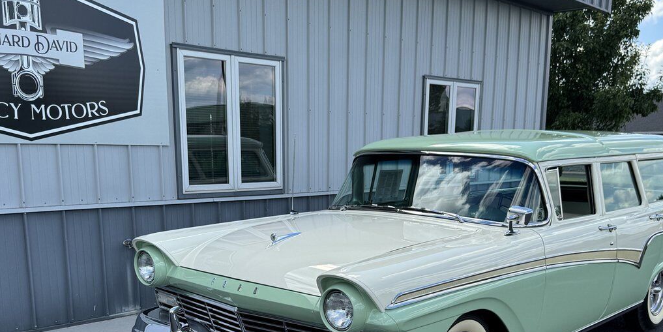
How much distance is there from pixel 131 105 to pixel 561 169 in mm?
3715

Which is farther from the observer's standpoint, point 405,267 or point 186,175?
point 186,175

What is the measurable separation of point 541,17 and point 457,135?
6.11 metres

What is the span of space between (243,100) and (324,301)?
3665mm

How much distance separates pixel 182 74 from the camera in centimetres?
527

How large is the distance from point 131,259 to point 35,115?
1563 mm

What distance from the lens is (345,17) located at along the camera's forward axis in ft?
21.5

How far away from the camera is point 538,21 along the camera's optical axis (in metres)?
9.20

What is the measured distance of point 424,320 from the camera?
8.51ft

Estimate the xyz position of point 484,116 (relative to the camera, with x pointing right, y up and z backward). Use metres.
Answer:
(2.41, 0.78, -8.53)

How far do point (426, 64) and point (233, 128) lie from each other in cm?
319

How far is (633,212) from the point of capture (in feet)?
14.0

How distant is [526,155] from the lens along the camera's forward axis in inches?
138

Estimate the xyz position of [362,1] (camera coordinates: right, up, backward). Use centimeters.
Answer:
(38, 203, -669)

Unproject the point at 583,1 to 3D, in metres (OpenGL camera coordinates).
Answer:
(3.94, 2.57, -8.53)

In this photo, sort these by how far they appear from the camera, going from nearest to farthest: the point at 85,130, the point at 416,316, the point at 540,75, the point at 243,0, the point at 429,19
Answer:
the point at 416,316, the point at 85,130, the point at 243,0, the point at 429,19, the point at 540,75

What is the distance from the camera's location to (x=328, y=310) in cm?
249

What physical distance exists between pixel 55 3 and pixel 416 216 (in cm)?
349

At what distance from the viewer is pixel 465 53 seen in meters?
8.07

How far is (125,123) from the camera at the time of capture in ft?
16.2

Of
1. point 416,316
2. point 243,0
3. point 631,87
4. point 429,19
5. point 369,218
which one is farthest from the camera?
point 631,87

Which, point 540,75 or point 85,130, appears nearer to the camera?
point 85,130

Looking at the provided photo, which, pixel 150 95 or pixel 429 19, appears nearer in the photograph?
pixel 150 95
